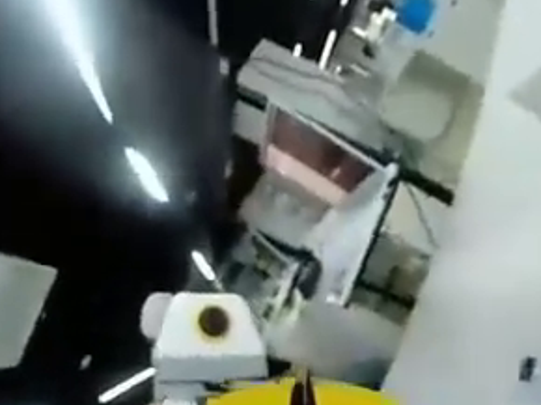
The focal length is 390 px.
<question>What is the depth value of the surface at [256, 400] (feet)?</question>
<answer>around 0.3 feet</answer>
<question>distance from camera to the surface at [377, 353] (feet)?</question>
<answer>around 5.6 feet</answer>
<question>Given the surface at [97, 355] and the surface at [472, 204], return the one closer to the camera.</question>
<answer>the surface at [472, 204]</answer>
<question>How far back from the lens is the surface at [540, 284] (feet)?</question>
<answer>around 1.0 feet</answer>
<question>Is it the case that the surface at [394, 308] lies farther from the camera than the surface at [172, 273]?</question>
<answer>no</answer>
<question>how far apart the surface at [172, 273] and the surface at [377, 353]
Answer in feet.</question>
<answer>around 10.9 feet</answer>
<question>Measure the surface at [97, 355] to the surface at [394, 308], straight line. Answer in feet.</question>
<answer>around 13.5 feet</answer>
